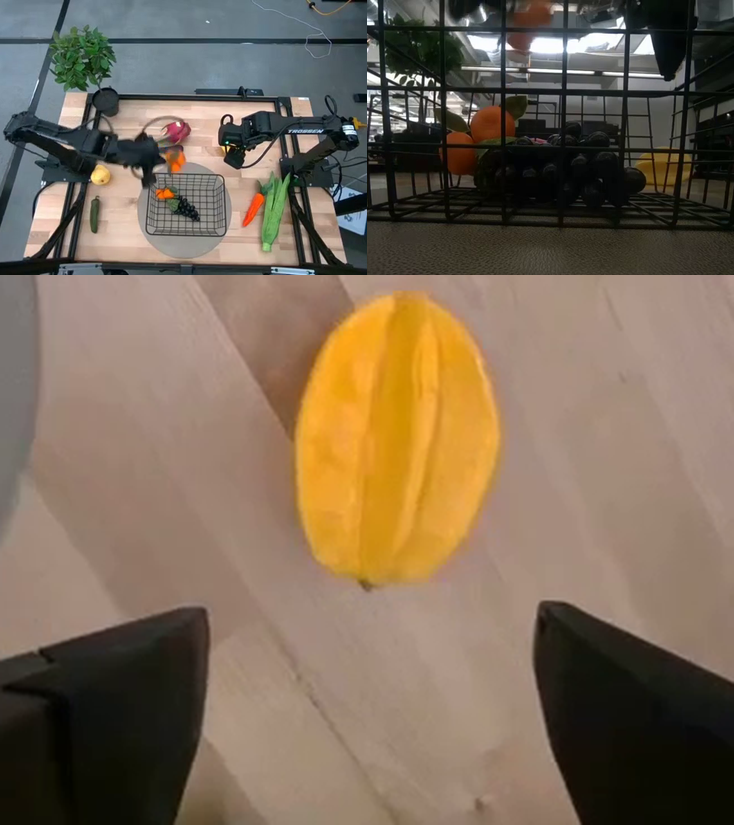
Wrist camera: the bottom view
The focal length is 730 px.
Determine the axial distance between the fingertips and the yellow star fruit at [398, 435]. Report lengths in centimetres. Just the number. 13.4
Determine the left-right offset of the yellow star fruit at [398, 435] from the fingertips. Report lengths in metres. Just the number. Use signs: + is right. 0.026
